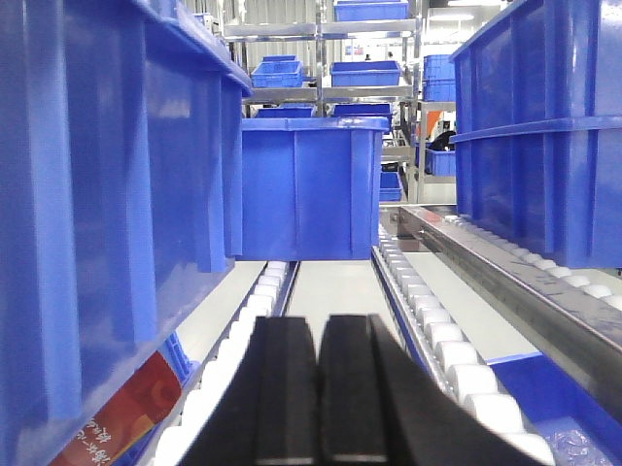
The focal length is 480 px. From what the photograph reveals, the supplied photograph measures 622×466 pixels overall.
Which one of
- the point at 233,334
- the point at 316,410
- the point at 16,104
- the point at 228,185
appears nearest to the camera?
the point at 316,410

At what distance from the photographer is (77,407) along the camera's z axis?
0.603 ft

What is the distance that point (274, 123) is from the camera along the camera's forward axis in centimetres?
54.6

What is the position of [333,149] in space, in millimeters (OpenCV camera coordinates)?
(27, -79, 563)

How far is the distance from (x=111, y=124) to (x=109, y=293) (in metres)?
0.079

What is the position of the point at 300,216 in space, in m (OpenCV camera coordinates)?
(-0.012, 0.001, 0.578)

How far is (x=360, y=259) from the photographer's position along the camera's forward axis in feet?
1.942

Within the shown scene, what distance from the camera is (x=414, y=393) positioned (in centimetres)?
8.0

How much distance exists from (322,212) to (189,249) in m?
0.254

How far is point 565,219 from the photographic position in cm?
54.7

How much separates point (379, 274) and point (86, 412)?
1.287 feet

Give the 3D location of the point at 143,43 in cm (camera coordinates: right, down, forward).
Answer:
(-8.0, -8.3, 23.0)

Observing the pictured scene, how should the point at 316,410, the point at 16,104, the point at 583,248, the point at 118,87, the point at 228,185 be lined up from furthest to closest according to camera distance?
the point at 583,248 → the point at 228,185 → the point at 118,87 → the point at 16,104 → the point at 316,410

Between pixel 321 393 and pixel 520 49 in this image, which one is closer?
pixel 321 393

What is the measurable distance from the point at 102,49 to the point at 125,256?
9.3 cm

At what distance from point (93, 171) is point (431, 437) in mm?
181

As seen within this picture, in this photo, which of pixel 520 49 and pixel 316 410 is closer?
pixel 316 410

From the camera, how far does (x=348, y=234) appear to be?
1.927ft

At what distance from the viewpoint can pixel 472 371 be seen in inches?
12.44

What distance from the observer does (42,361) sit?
0.568ft

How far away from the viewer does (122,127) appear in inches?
8.70
